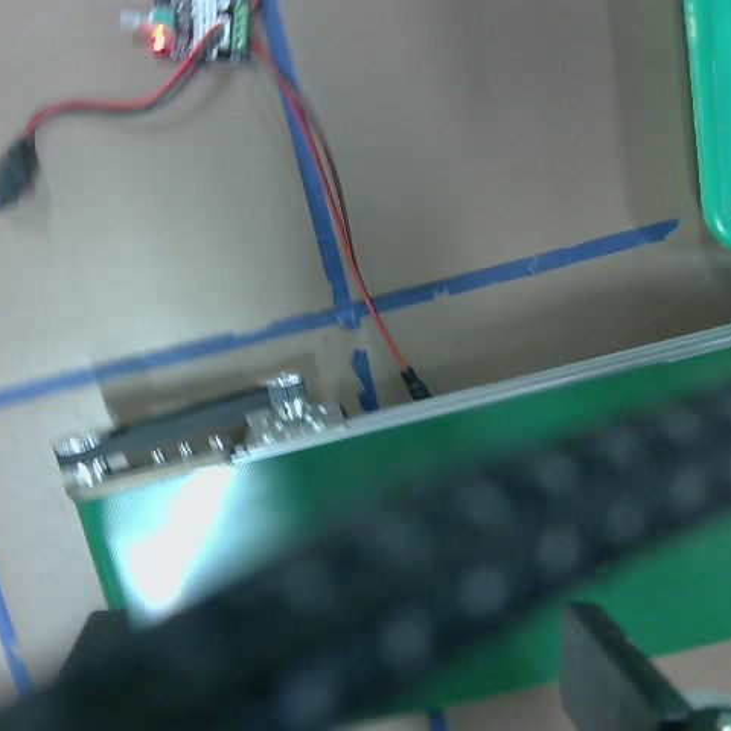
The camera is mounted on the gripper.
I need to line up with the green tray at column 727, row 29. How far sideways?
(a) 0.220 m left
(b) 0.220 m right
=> b
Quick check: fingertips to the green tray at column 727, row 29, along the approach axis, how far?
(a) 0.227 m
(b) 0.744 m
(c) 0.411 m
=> a
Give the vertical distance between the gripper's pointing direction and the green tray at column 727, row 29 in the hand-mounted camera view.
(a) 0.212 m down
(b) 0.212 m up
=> b
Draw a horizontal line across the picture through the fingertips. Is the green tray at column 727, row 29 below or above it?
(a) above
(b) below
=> a
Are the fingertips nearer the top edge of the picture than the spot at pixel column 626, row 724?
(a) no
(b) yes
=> b
